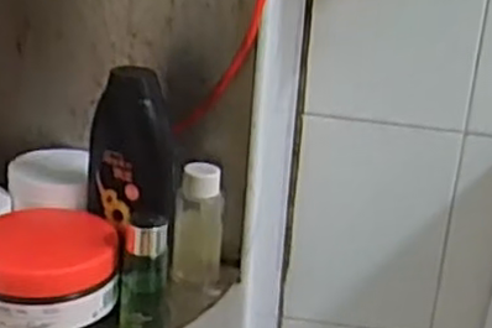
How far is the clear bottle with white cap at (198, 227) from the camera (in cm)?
61.7
